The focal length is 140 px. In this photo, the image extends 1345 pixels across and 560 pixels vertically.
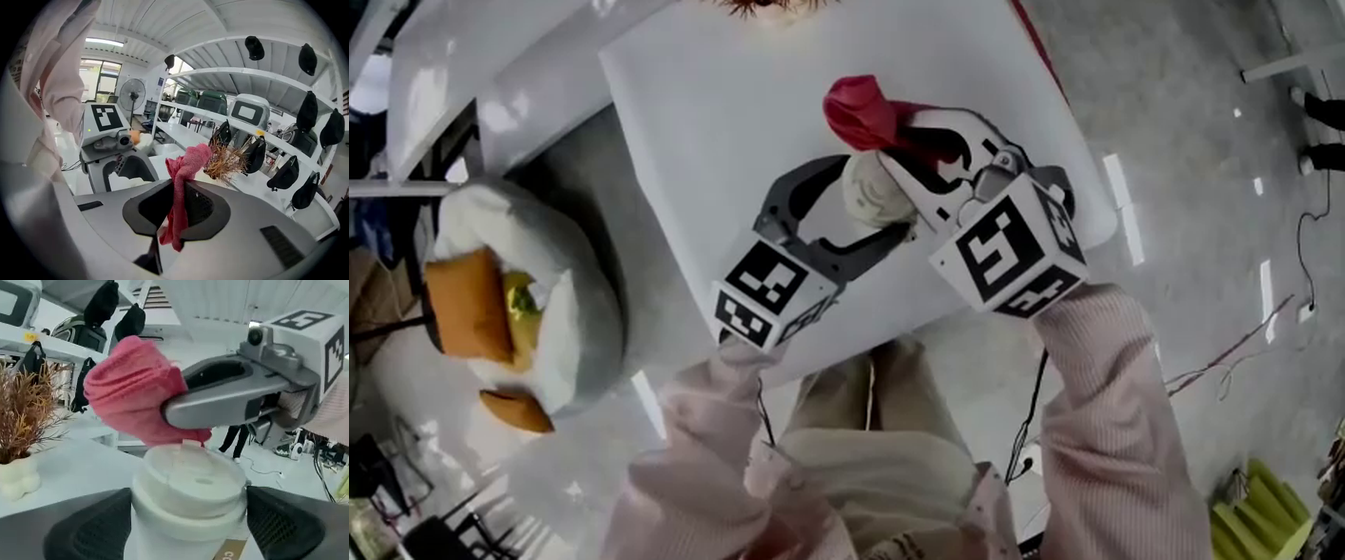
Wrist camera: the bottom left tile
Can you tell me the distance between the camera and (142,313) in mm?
753

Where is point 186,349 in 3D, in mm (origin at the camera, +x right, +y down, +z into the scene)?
(364, -2233, 4238)

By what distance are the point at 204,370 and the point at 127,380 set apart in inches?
3.19

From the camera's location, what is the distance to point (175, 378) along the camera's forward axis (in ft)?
0.325

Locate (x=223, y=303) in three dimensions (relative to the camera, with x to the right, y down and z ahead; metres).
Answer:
(0.905, -2.298, 2.263)

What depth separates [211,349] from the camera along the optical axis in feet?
13.581

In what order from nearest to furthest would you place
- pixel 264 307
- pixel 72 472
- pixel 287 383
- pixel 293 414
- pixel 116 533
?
pixel 116 533 < pixel 287 383 < pixel 293 414 < pixel 72 472 < pixel 264 307

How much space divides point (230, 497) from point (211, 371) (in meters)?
0.123

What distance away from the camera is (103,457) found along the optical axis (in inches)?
17.43

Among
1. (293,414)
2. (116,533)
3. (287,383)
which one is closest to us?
(116,533)

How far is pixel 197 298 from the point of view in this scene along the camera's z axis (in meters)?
2.329

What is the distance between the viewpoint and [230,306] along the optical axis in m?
2.278

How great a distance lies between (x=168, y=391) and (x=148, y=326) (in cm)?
447.5

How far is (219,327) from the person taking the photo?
3140 mm

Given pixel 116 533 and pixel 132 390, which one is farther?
pixel 132 390

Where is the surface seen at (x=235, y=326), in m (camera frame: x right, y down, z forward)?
(1.416, -2.258, 2.896)

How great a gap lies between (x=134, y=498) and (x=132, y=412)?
0.061 m

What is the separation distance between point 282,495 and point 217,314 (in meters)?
3.683

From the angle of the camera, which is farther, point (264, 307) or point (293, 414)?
point (264, 307)

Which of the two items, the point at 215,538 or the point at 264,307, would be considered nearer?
the point at 215,538

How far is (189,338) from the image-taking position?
4.185 metres

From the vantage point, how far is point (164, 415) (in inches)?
4.30

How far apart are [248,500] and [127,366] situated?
0.123 metres
